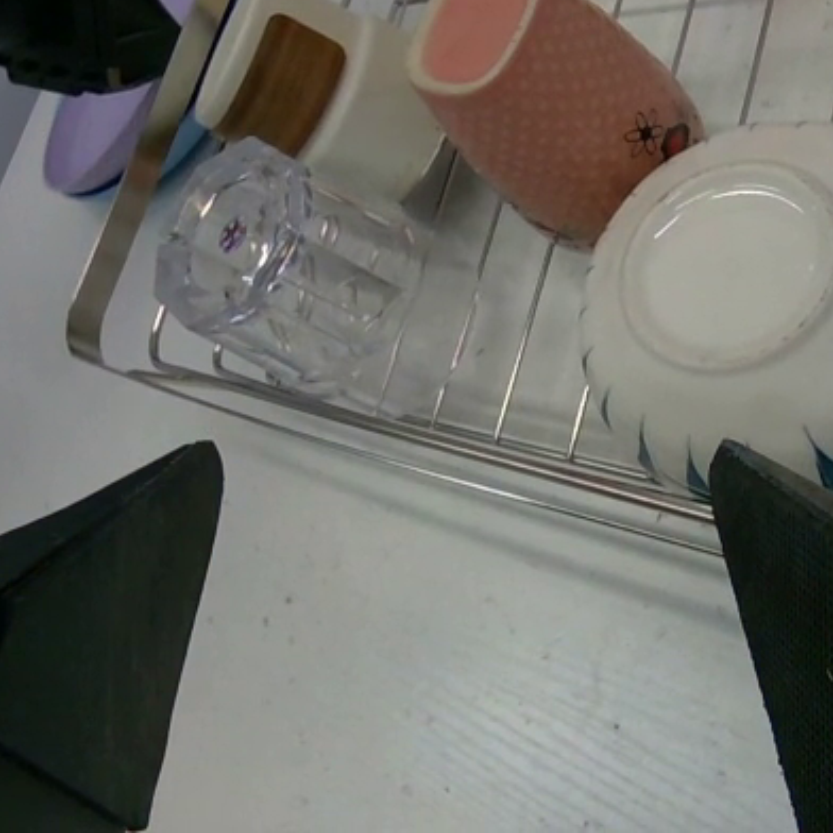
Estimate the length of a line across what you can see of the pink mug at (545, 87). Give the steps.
Real span ≈ 5.6 cm
Edge pixels: (470, 164), (612, 21)
Span in the image = sqrt((612 - 470)^2 + (164 - 21)^2) = 202 px
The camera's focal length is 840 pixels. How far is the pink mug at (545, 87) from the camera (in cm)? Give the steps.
Depth = focal length * real span / span in the image = 840 * 5.6 / 202 = 23.3 cm
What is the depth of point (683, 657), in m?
0.253
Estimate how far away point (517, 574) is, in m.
0.296
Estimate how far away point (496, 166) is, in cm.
24.5
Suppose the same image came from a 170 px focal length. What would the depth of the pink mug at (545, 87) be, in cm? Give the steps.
Depth = focal length * real span / span in the image = 170 * 5.6 / 202 = 4.7 cm
